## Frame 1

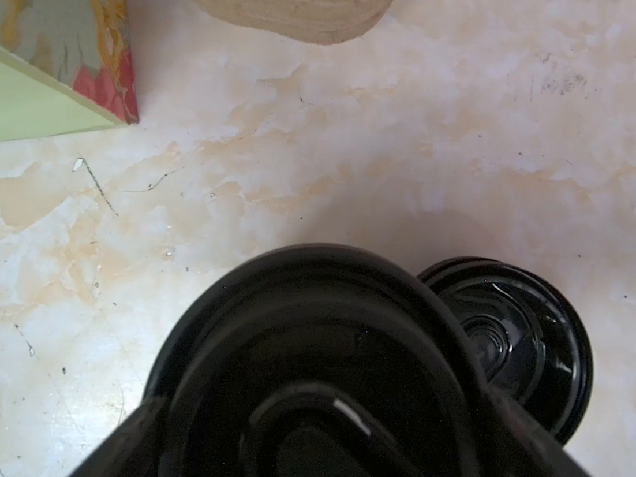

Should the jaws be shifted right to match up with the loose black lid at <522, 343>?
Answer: yep
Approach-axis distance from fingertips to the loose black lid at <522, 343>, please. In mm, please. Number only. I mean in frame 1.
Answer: 76
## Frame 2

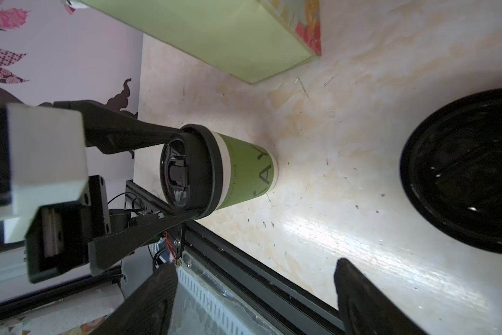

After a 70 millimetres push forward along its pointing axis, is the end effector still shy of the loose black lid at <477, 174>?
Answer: nope
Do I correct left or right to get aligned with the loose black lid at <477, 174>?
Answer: right
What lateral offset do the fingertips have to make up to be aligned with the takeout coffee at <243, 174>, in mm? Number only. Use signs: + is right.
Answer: -9
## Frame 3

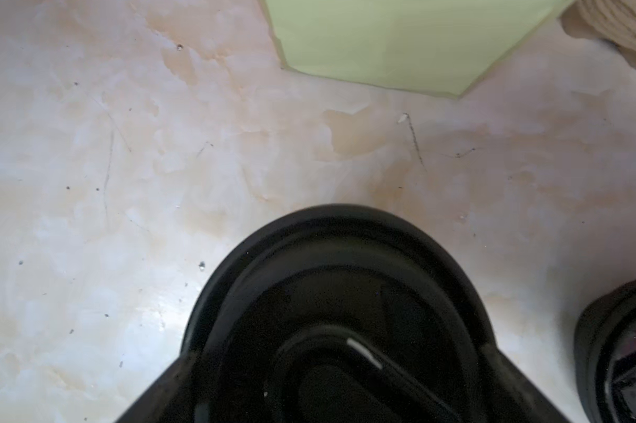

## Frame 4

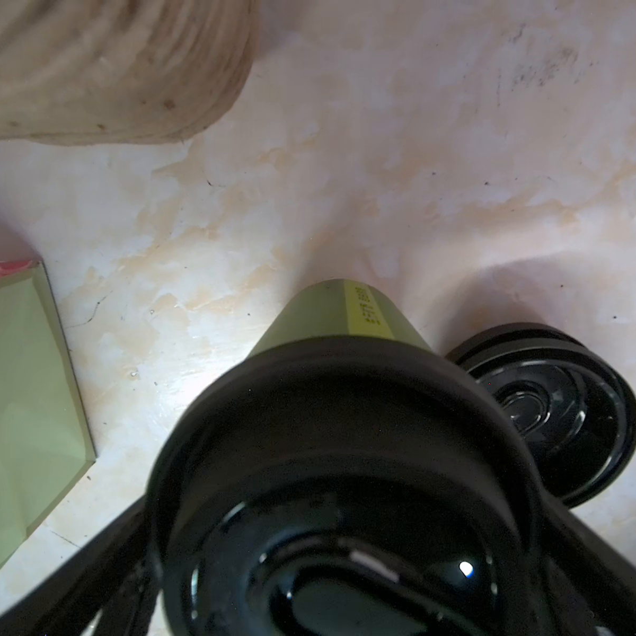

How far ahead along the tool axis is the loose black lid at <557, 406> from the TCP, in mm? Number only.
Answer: 70
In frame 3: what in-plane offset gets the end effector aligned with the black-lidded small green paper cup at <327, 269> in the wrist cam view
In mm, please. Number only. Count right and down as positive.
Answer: -2, -23
